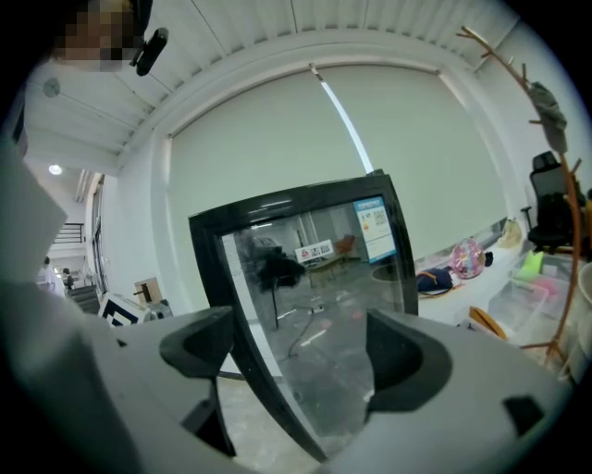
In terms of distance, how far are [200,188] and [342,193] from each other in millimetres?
1249

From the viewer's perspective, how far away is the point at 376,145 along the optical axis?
2.669ft

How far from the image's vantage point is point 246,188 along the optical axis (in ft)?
3.114

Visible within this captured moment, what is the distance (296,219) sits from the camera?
215 millimetres

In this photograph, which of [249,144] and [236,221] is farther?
[249,144]

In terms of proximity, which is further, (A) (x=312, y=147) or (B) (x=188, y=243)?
(B) (x=188, y=243)

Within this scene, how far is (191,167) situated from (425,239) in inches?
79.23

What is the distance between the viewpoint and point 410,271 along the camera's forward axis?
0.236 m

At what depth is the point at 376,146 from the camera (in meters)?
0.813

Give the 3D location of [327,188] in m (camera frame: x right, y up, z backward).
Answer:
(0.051, 0.086, -0.224)

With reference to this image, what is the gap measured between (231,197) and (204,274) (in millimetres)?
939

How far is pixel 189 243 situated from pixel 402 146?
188.9 cm

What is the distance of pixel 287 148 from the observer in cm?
90.2

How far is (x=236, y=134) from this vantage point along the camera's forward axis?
37.63 inches

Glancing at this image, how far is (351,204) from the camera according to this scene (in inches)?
9.18

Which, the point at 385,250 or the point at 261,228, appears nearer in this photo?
the point at 261,228

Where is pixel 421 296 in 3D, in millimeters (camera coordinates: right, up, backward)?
(821, -382, -708)

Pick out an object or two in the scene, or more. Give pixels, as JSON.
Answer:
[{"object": "glass", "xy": [323, 278]}]
